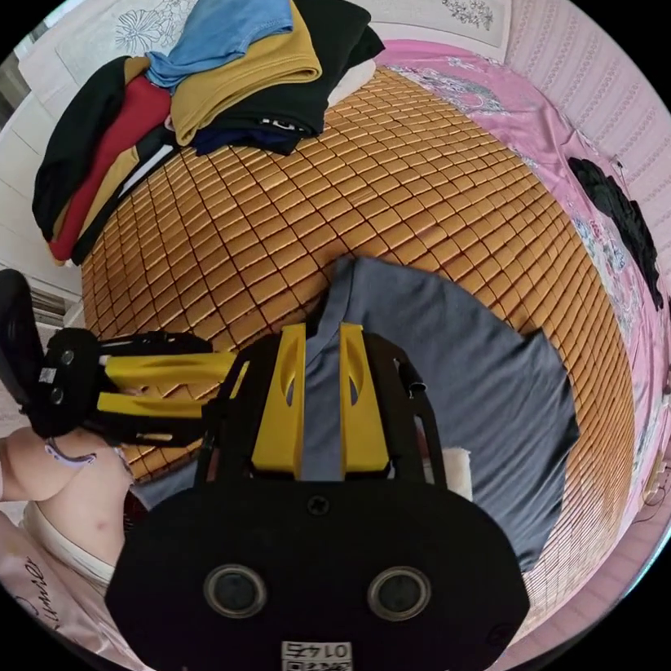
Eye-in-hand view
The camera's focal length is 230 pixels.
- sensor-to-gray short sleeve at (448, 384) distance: 8.3 in
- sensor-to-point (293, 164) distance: 10.2 in
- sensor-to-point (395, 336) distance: 8.8 in
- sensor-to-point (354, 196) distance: 9.8 in
